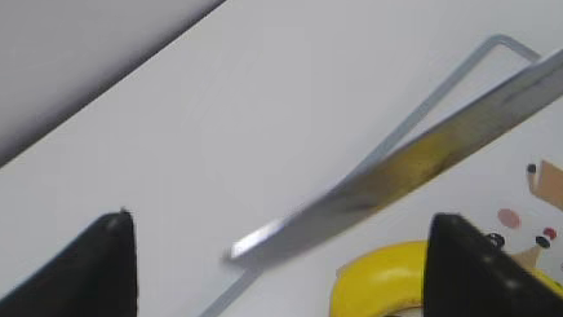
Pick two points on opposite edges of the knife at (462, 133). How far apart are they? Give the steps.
True size ≈ 2.8 cm
Opposite edges: (452, 116), (474, 152)
Size in the image = √((474 - 452)² + (152 - 116)²) = 42 px
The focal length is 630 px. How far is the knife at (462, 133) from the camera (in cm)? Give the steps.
Depth = focal length · true size / size in the image = 630 · 2.8 / 42 = 42.0 cm
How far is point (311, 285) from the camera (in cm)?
38.4
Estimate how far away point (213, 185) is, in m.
0.436
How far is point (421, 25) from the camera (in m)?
0.477
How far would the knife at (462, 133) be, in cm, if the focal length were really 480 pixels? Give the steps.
Depth = focal length · true size / size in the image = 480 · 2.8 / 42 = 32.0 cm
